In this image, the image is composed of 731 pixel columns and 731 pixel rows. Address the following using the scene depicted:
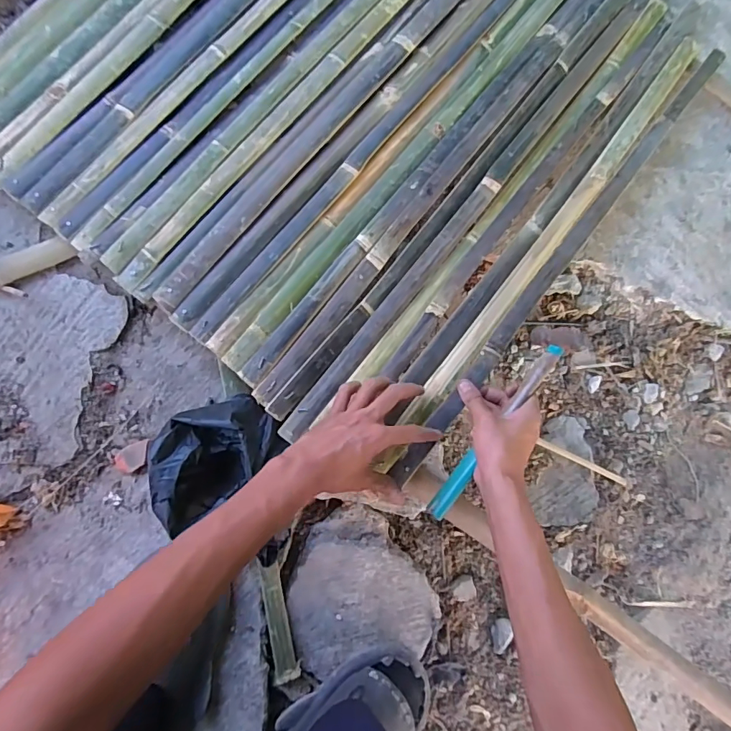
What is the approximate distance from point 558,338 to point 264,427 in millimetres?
389

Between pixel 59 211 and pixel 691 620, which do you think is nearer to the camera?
pixel 59 211

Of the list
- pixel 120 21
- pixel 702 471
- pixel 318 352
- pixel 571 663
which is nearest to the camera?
pixel 571 663

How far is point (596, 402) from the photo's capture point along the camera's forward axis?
0.702 metres

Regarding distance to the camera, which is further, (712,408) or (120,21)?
(712,408)

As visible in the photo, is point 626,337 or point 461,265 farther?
point 626,337

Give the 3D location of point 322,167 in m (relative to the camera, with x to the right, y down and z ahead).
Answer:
(-0.060, -0.274, 0.629)

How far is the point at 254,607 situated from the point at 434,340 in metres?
0.414

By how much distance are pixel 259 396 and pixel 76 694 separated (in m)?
0.344

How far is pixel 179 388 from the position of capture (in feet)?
2.078

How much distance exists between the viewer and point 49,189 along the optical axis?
0.604m

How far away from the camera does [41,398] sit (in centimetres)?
60.9

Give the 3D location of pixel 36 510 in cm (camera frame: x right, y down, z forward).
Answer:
(-43.0, 19.0, 59.3)

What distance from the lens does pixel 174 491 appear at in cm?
52.2

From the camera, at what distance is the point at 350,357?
1.911 feet

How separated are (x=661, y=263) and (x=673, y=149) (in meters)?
0.201

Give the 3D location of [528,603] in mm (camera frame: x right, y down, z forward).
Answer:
(155, 226, 432)

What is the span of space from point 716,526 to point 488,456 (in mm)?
471

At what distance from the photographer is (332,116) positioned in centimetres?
63.7

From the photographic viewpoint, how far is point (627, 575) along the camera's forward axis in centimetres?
68.3

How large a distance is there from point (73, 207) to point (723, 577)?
3.541 feet

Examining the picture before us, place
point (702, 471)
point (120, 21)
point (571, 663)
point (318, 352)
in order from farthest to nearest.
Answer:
point (702, 471) → point (120, 21) → point (318, 352) → point (571, 663)

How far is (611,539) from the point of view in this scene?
0.676m
